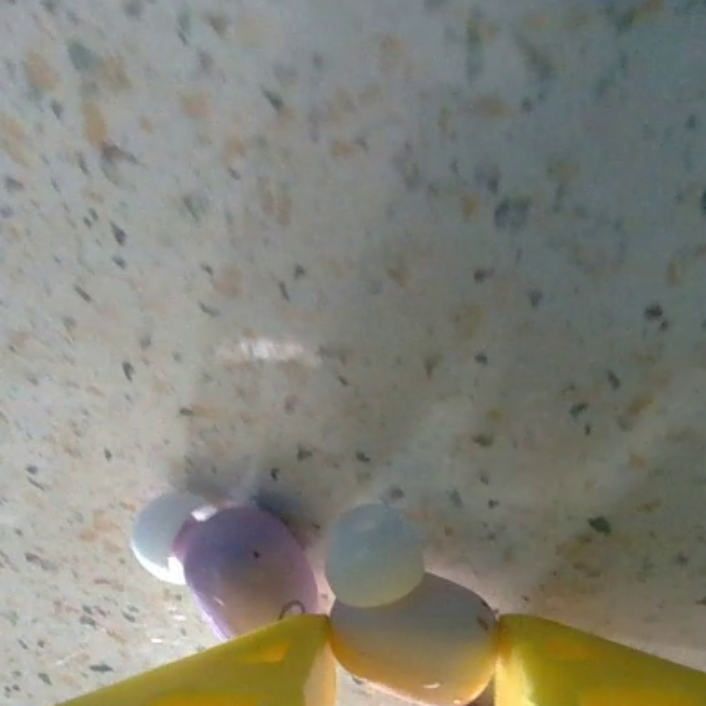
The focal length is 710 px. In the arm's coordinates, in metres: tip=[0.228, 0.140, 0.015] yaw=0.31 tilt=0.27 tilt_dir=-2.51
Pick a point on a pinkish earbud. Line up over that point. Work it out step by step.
Pinkish earbud: at (411, 632)
Going straight down, the gripper lands at: (414, 652)
Offset right in the image ≈ 0.001 m
Offset up in the image ≈ 0.008 m
Image right, in the arm's axes = (cos(yaw), sin(yaw)) = (cos(0.31), sin(0.31)) = (0.952, 0.305)
Image up, in the arm's axes = (-sin(yaw), cos(yaw)) = (-0.305, 0.952)
Move = offset right × image right + offset up × image up = 0.001 × (0.952, 0.305) + 0.008 × (-0.305, 0.952) = (-0.001, 0.008) m
New position = tip + move = (0.228, 0.140) + (-0.001, 0.008) = (0.227, 0.148) m
Length of the move = √((-0.001)² + 0.008²) = 0.008 m
Already lined up (within 0.02 m)? 0.008 < 0.02, so yes
